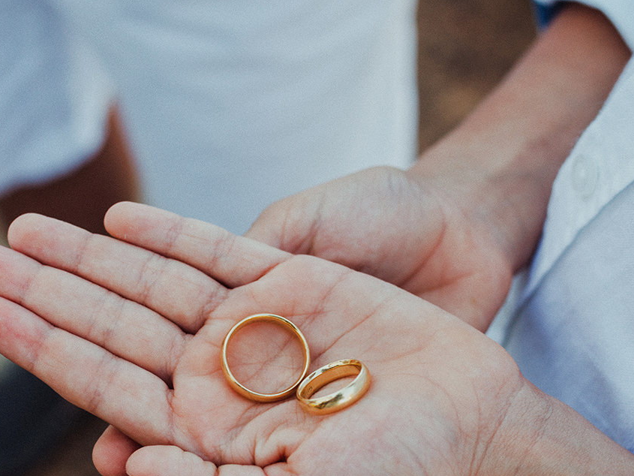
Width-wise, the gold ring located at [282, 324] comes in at 2.1cm.
